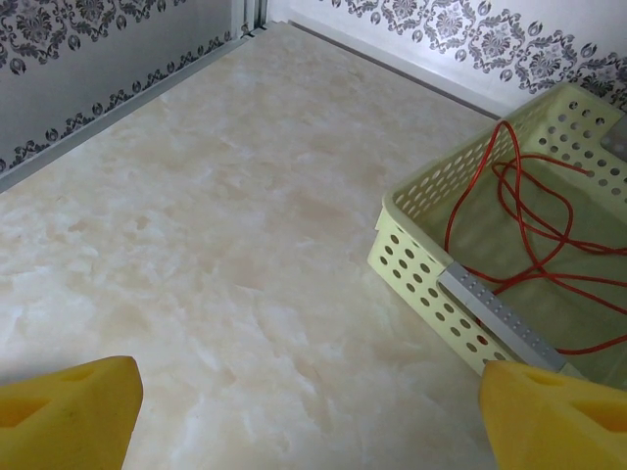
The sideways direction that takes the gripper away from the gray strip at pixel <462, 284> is left.
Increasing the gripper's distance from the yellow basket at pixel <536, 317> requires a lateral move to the left.
